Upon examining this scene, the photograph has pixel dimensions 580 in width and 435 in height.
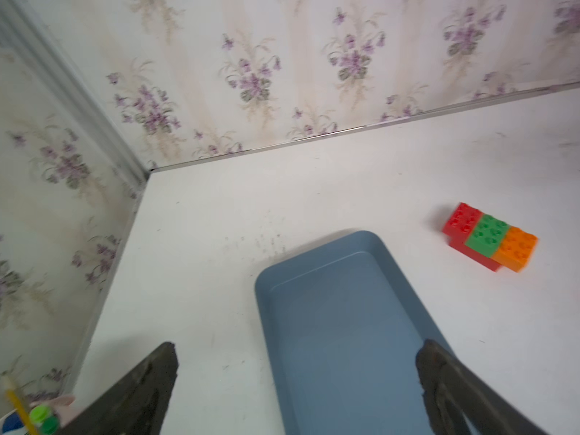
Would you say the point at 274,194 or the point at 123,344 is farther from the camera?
the point at 274,194

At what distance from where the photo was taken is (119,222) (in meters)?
0.558

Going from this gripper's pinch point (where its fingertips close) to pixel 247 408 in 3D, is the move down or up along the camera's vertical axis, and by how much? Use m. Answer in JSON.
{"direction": "down", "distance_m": 0.157}

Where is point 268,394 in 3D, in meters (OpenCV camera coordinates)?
(-0.025, 0.195, 0.291)

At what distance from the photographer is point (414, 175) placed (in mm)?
444

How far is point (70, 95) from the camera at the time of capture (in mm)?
470

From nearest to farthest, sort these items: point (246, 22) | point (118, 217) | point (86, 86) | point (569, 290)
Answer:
point (569, 290) → point (246, 22) → point (86, 86) → point (118, 217)

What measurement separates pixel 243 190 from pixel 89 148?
1.063 ft

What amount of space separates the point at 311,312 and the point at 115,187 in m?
0.511

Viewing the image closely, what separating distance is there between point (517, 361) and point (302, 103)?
528 mm

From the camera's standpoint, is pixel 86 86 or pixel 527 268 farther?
pixel 86 86

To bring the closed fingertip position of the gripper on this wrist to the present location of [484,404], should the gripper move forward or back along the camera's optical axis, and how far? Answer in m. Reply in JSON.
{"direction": "back", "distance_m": 0.033}

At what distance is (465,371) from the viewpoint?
7.4cm

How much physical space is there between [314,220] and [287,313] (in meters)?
0.154

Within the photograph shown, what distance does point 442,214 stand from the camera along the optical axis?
387mm

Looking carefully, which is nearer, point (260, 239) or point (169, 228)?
point (260, 239)

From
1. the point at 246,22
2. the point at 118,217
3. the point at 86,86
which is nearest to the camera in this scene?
the point at 246,22

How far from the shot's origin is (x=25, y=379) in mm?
349

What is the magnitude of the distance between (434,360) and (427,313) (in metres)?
0.224

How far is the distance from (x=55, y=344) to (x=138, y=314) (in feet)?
0.451

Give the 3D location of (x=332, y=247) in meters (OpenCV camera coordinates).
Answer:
(0.062, 0.041, 0.352)

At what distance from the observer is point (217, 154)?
61.4 cm

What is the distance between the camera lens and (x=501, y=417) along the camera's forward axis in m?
0.059

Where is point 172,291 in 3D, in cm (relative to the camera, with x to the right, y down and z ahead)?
(-18.6, 10.9, 39.6)

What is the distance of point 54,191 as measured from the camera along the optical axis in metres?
0.430

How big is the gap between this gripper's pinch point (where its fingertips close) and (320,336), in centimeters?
24.2

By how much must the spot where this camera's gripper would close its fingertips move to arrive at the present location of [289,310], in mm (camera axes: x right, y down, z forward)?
(-4, 72, 247)
